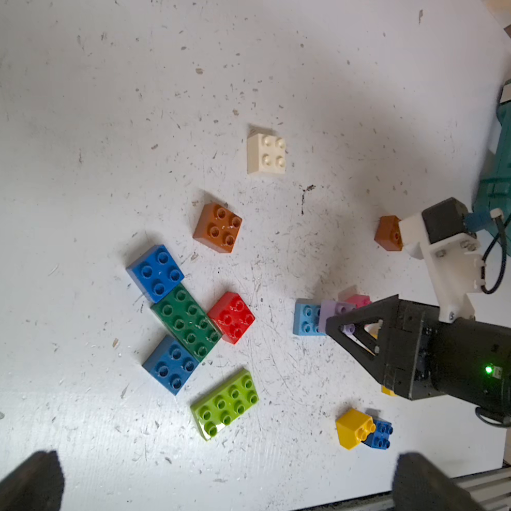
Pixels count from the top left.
In the unaltered camera image, is the green long brick at <179, 312> to the left or right of the gripper?
Left.
Would at least one of these be false in the camera view: 'the green long brick at <179, 312> is left of the gripper', 'the gripper is right of the green long brick at <179, 312>'?
No.
